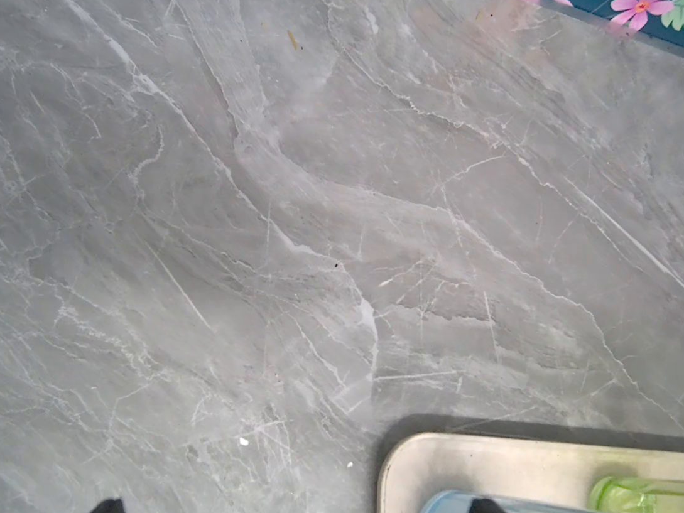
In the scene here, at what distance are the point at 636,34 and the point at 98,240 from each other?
56.2 centimetres

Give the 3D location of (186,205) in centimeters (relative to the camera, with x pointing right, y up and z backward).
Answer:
(-10.5, 3.1, -27.6)

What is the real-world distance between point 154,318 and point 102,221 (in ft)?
0.216

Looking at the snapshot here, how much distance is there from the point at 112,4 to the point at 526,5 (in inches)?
14.89

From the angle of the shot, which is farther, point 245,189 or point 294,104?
point 294,104

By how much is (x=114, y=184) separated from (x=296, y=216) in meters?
0.121

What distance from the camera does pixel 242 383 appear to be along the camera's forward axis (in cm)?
25.7

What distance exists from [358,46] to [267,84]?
0.090 m

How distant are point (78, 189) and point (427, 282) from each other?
0.806ft

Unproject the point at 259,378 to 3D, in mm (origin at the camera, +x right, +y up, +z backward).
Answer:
(-54, -73, -262)

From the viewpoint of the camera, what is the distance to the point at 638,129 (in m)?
0.453

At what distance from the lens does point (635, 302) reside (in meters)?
0.389

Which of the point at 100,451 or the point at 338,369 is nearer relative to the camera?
the point at 100,451

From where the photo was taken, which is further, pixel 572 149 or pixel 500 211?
pixel 572 149

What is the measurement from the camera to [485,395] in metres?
0.314

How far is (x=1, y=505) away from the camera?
0.198 meters

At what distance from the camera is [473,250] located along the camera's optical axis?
1.135 ft

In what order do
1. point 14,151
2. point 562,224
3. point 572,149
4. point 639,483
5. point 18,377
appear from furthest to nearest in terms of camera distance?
point 572,149 → point 562,224 → point 639,483 → point 14,151 → point 18,377

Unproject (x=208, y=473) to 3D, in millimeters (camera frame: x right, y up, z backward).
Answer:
(-79, -120, -237)

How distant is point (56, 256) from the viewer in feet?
0.788

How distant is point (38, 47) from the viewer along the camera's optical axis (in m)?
0.271

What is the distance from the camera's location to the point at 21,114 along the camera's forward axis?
25.5cm

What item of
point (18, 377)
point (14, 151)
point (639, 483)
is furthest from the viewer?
point (639, 483)
